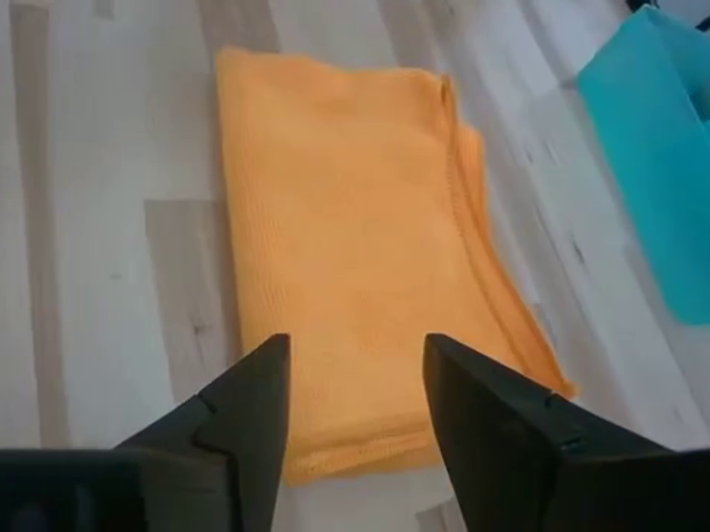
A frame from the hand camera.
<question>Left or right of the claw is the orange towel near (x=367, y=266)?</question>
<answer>Right.</answer>
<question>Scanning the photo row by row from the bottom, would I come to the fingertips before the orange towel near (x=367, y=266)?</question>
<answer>Yes.</answer>
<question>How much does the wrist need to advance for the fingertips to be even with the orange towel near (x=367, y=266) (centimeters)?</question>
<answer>12 centimetres.</answer>
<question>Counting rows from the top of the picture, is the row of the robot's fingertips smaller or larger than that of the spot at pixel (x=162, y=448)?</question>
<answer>Smaller.</answer>
